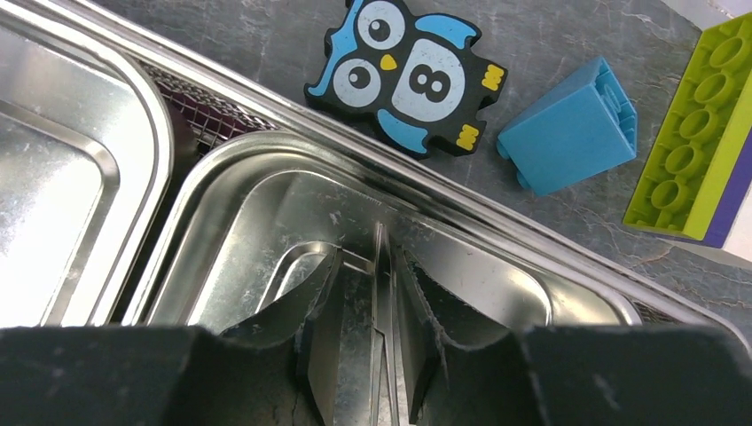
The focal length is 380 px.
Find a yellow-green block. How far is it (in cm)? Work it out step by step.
Position in the image: (703, 132)
Edges: (669, 110), (743, 142)
Apparent size = √((743 − 669)² + (142 − 110)²) = 81 px
Real size ≈ 3.4 cm
Distance = focal length × real size ÷ apparent size = 380 × 3.4 ÷ 81 = 16.0 cm
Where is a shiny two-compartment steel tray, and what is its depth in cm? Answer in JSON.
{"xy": [84, 122], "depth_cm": 14.0}
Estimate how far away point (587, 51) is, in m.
0.169
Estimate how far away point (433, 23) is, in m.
0.142
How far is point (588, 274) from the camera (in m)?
0.104
